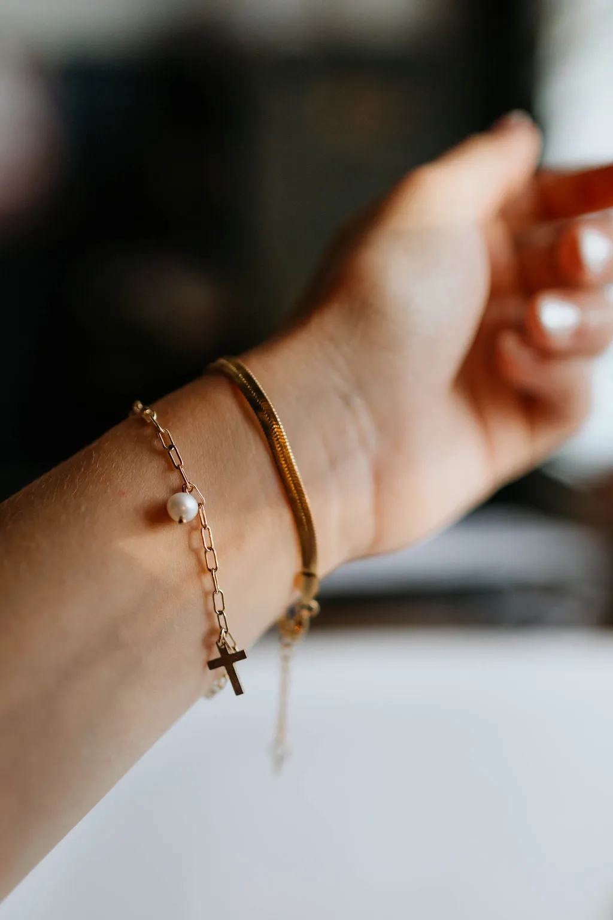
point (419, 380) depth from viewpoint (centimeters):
28.1
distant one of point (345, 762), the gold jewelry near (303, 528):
point (345, 762)
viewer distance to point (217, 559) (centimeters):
23.9
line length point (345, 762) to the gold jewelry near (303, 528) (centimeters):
15.1
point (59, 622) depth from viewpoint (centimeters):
21.8
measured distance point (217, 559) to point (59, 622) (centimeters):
3.8
